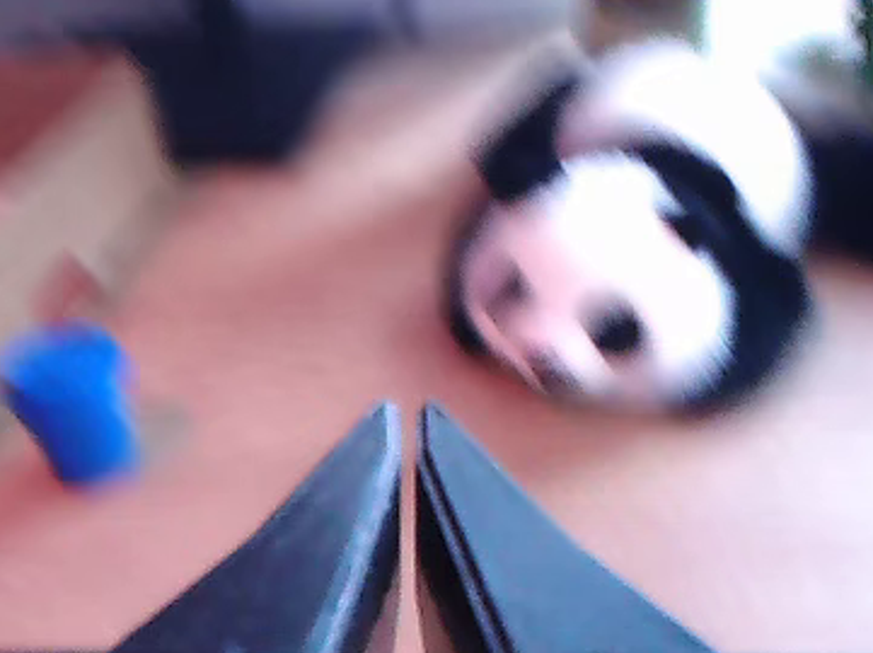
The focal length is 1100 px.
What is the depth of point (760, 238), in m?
0.35
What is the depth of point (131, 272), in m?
0.45
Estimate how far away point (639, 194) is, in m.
0.33
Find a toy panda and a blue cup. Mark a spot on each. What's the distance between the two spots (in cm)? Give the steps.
Toy panda: at (661, 252), depth ≈ 31.2 cm
Blue cup: at (73, 400), depth ≈ 31.8 cm
Offset in the image plane ≈ 17.4 cm
Depth offset = 31.8 − 31.2 = 0.6 cm
Straight-line distance = √(offset in the image plane² + depth offset²) = √(17.4² + 0.6²) = 17.4 cm
